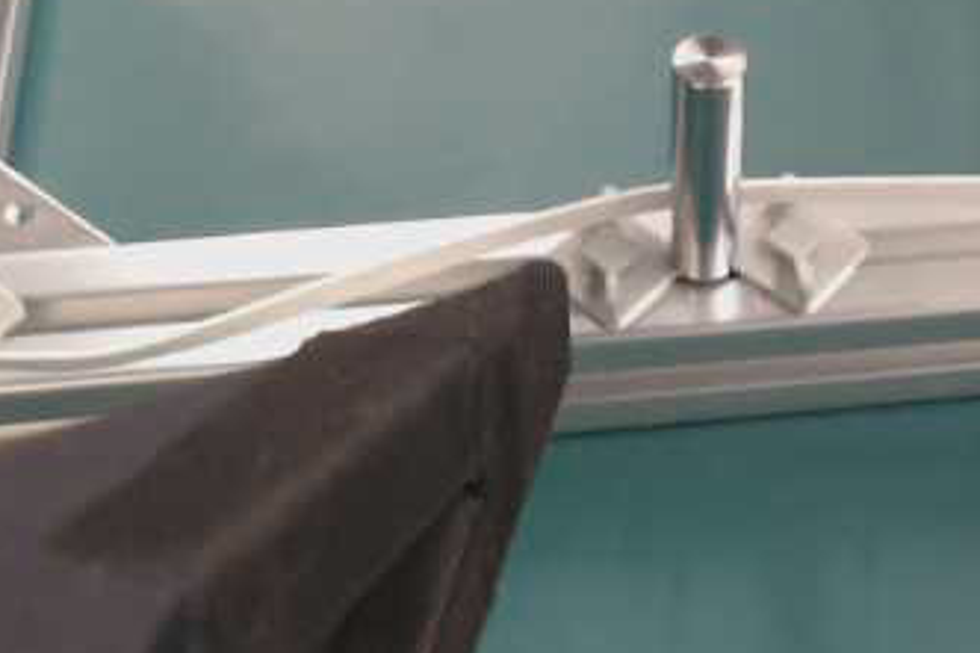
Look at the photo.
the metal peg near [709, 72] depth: 0.295 m
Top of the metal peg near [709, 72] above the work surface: 0.081 m
